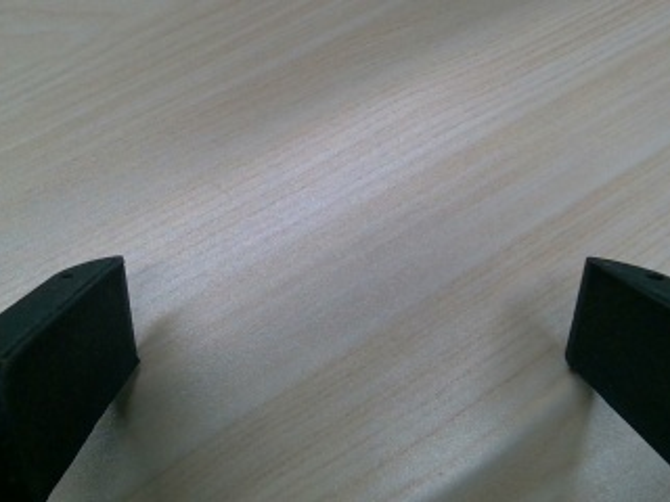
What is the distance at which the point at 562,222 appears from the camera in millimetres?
119

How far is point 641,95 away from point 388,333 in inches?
4.23

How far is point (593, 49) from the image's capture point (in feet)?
0.48

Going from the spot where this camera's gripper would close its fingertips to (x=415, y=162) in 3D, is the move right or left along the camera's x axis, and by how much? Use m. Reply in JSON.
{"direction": "right", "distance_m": 0.019}

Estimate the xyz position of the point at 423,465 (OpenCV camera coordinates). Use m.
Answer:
(0.018, 0.044, 0.094)

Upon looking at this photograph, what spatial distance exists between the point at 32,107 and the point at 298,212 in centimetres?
8.6

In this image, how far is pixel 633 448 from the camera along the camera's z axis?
0.10 meters

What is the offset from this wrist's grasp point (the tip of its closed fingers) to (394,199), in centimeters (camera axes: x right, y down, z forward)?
(1.3, -2.1, 0.6)

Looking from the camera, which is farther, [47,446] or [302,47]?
[302,47]

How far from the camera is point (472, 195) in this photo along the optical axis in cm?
12.1

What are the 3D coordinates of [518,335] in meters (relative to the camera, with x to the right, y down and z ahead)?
(0.042, 0.019, 0.106)

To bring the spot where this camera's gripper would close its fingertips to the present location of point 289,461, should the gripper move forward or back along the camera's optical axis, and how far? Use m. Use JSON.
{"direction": "back", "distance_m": 0.021}

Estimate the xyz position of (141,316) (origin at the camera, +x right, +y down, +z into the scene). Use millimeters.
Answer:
(-45, 15, 103)

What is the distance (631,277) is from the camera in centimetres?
7.8

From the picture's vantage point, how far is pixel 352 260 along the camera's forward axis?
112 millimetres

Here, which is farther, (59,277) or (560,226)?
(560,226)

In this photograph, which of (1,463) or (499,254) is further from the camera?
(499,254)

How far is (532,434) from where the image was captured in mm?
97

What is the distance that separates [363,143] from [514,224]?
0.04 meters

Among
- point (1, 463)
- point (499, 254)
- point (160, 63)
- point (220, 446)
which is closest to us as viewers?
point (1, 463)

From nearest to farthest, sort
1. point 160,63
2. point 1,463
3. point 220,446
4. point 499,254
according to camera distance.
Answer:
1. point 1,463
2. point 220,446
3. point 499,254
4. point 160,63

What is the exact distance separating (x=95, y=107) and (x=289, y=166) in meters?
0.06

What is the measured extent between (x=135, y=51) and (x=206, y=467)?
0.12 m

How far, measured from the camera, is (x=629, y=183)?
125 millimetres

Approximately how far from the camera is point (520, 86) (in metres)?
0.14

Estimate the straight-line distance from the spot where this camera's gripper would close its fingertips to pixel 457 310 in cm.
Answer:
2.7

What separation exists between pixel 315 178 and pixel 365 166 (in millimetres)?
14
